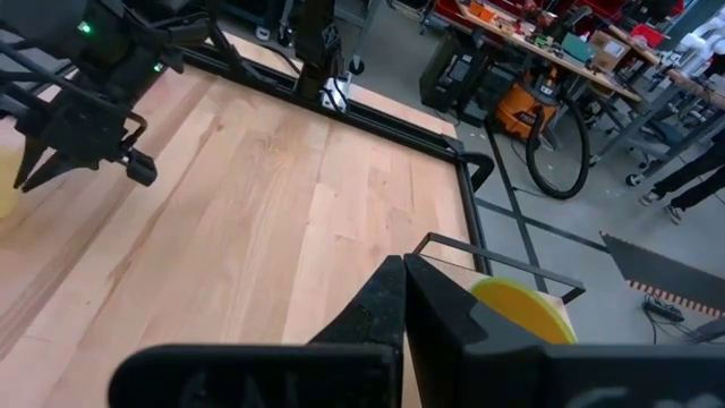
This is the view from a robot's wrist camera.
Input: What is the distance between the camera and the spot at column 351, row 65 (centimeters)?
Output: 276.3 cm
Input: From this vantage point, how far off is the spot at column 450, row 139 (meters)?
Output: 0.868 m
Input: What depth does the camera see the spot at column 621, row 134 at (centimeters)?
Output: 331.2 cm
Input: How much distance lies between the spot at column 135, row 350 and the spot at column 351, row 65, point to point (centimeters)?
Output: 269.0 cm
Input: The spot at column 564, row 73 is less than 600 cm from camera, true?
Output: yes
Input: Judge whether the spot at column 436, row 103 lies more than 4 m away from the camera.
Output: no
